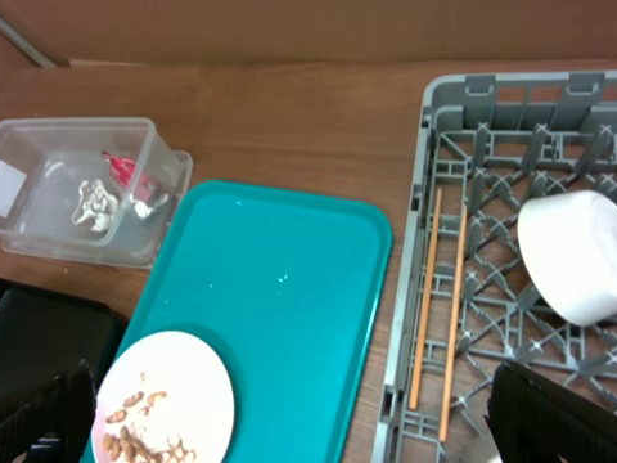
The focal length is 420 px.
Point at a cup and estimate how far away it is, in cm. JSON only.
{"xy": [581, 245], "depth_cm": 32.6}
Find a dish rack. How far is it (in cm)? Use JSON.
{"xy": [584, 124], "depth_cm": 44.5}
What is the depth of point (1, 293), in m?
0.645
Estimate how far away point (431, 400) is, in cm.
40.8
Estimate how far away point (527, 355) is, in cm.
38.9
